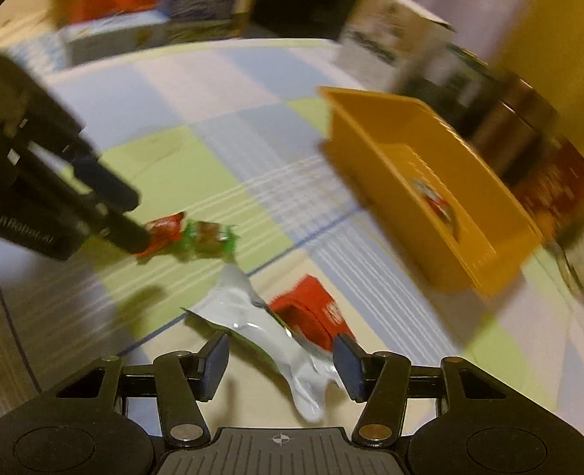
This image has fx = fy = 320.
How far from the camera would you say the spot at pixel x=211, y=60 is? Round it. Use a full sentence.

Along the camera's viewing axis, the spot at pixel x=211, y=60 is 42 cm out.

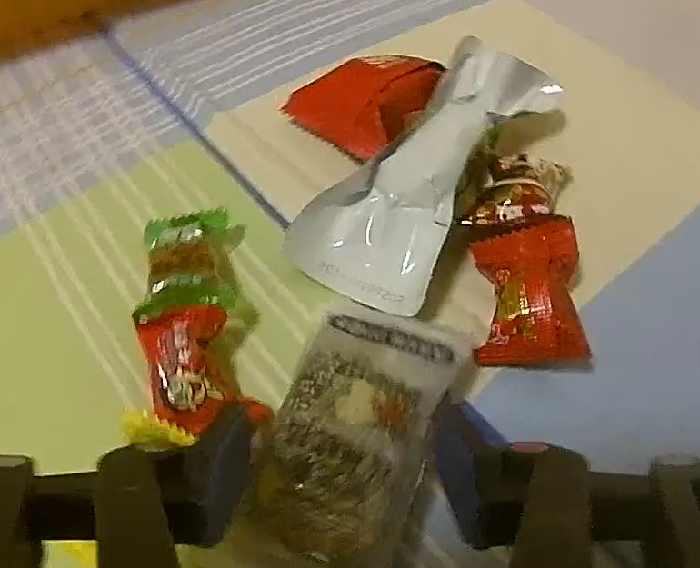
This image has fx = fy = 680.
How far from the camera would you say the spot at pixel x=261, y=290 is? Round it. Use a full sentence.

Along the camera's viewing axis, the spot at pixel x=261, y=290 is 22 cm out.

